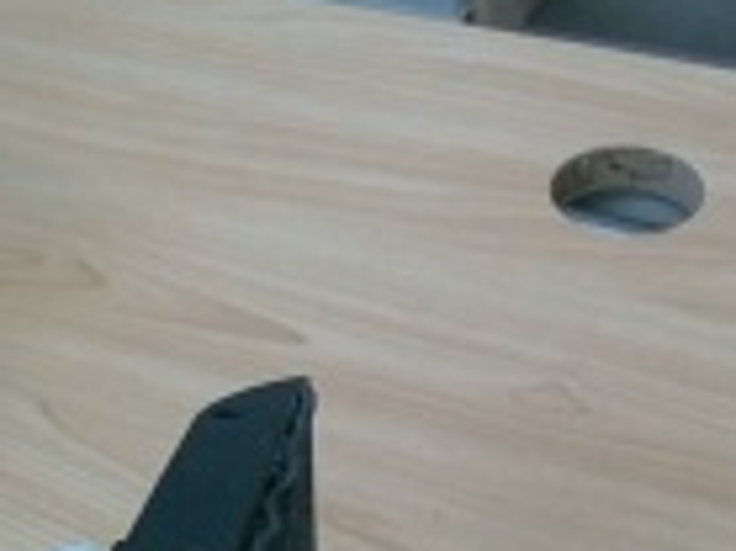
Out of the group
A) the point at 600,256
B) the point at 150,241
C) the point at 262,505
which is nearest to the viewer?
the point at 262,505

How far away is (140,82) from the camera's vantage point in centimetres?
45.9

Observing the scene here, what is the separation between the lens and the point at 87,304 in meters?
0.354

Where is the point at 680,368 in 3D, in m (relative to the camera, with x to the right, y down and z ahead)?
(0.085, 0.025, 0.307)

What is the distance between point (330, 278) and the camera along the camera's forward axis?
353 mm

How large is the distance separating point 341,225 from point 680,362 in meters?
0.120

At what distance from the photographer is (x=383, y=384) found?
1.030 feet

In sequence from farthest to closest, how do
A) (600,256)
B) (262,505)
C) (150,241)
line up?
(150,241) → (600,256) → (262,505)

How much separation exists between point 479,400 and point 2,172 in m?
0.204

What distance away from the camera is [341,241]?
14.45 inches

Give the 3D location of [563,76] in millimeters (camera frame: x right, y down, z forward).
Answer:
(73, -73, 432)

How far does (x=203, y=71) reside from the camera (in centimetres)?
45.9

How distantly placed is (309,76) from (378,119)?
0.043m

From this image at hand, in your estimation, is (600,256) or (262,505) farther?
(600,256)

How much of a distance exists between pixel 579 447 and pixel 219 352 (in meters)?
0.107

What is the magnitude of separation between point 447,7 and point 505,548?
53.13 inches

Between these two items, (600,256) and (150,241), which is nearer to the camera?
(600,256)

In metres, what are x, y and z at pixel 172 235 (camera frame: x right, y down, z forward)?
(-0.062, -0.012, 0.377)

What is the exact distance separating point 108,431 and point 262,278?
71 millimetres

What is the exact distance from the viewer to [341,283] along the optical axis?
1.148 feet

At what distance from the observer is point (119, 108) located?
44.4 centimetres

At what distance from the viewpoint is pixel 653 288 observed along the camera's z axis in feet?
1.096
